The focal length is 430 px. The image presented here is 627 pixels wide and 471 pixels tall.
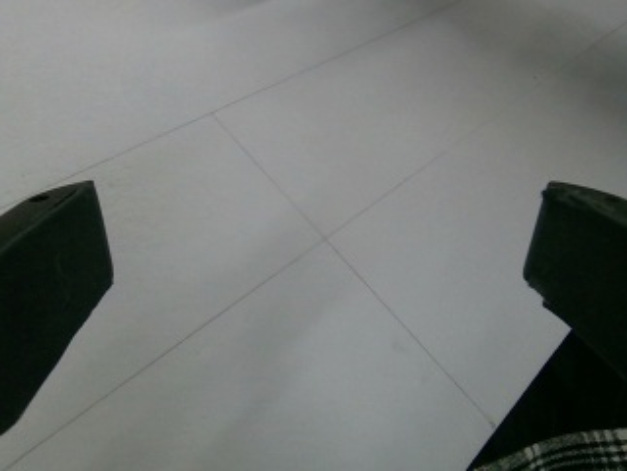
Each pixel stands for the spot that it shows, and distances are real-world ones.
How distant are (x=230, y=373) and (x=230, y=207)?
77 millimetres

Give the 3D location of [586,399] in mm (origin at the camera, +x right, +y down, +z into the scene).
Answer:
(122, 74, 197)

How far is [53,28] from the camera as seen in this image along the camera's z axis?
228 mm

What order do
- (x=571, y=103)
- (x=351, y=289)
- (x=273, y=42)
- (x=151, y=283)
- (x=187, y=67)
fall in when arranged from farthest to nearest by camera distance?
(x=571, y=103)
(x=273, y=42)
(x=187, y=67)
(x=351, y=289)
(x=151, y=283)

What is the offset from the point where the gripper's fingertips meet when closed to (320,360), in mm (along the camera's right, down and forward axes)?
(4, 56, 69)

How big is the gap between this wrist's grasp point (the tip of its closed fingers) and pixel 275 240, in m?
0.092

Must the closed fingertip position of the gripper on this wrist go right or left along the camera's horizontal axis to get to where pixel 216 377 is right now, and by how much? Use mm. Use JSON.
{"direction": "left", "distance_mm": 36}

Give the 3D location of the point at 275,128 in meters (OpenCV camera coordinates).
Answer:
(-0.021, -0.058, 0.231)

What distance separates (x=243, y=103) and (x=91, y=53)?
88 millimetres

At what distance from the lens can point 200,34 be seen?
0.832ft

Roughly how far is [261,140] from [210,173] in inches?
1.40

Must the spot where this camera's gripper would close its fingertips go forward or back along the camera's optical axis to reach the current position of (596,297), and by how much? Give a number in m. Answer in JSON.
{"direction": "back", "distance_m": 0.027}

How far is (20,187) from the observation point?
0.587 feet

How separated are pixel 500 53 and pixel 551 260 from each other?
10.93 inches

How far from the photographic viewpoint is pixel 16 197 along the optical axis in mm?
177

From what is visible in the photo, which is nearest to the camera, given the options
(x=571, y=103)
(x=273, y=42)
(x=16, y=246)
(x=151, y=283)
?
(x=16, y=246)

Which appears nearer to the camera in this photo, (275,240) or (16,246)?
(16,246)

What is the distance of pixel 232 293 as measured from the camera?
180 mm

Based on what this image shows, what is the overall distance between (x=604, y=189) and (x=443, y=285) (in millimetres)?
142

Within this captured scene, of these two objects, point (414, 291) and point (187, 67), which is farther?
point (187, 67)

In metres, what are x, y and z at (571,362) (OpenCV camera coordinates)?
(0.120, 0.059, 0.205)

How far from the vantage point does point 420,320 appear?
0.197 meters

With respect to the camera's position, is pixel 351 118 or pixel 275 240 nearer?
pixel 275 240

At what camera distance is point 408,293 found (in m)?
0.202

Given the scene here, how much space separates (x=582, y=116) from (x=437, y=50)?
0.359 feet

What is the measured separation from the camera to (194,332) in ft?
0.553

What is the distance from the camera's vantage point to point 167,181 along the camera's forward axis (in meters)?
0.199
